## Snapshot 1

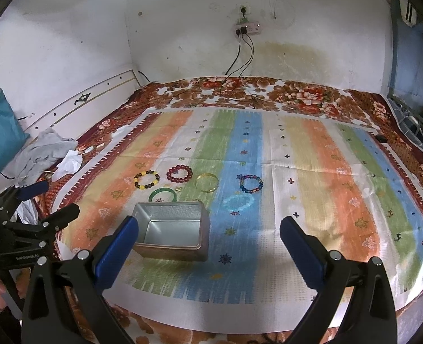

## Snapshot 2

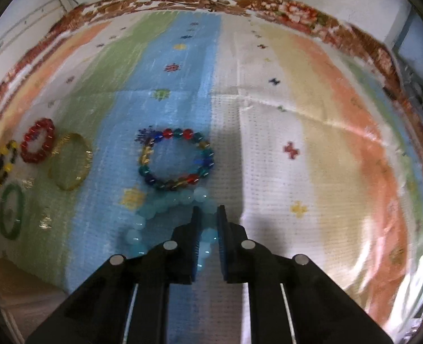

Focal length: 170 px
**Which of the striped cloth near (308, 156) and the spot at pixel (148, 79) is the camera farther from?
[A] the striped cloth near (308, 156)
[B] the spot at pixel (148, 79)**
B

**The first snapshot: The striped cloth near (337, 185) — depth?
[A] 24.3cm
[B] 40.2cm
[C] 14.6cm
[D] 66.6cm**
B

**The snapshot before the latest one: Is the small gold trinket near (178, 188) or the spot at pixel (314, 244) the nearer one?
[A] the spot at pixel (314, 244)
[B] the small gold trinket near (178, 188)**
A

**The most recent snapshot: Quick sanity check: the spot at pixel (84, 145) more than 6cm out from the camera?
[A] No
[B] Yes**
B

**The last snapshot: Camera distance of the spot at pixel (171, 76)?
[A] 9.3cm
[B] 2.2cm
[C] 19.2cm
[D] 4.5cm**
C

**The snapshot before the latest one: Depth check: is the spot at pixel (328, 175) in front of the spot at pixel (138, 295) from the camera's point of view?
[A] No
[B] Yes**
A

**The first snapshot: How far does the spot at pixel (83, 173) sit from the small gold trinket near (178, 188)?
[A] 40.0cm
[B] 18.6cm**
A

